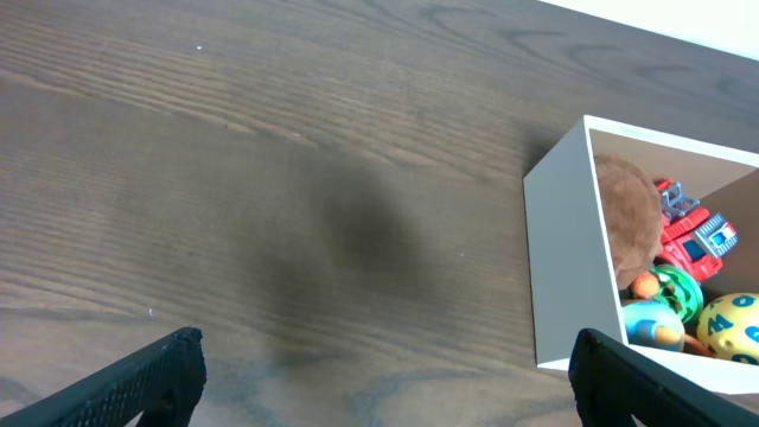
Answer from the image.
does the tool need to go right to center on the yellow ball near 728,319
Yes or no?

Yes.

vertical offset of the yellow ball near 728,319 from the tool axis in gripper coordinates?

Down by 124 mm.

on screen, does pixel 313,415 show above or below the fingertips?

Below.

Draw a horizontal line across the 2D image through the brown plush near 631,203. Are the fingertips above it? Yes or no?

No.

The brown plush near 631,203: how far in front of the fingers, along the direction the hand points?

Roughly 206 mm.

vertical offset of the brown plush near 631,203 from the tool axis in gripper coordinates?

Down by 53 mm.

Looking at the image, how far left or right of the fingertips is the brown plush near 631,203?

Right by 198 mm.

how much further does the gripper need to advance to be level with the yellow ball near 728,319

Roughly 151 mm.

